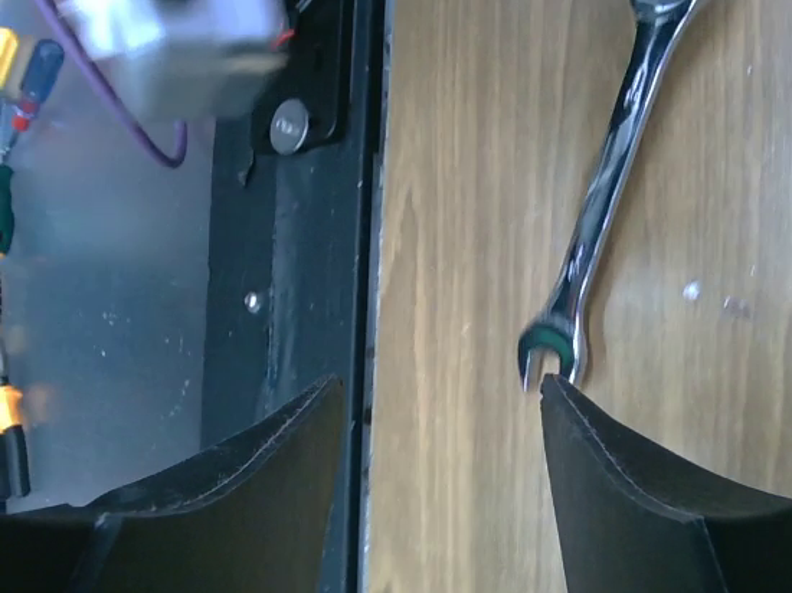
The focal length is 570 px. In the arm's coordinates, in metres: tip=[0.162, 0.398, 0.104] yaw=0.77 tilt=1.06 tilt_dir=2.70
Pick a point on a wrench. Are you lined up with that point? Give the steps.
Wrench: pixel (605, 210)
Where the gripper would land, going straight down: (567, 378)
Offset right in the image: about 0.021 m
Offset up in the image: about 0.062 m
Image right, in the arm's axes = (cos(yaw), sin(yaw)) = (cos(0.77), sin(0.77)) = (0.718, 0.696)
Image up, in the arm's axes = (-sin(yaw), cos(yaw)) = (-0.696, 0.718)
Move = offset right * image right + offset up * image up = 0.021 * (0.718, 0.696) + 0.062 * (-0.696, 0.718) = (-0.028, 0.059) m
Target = tip + move = (0.162, 0.398) + (-0.028, 0.059) = (0.134, 0.457) m
Distance to move = sqrt((-0.028)^2 + 0.059^2) = 0.065 m
Lined up (within 0.02 m)? 0.065 >= 0.02, so no
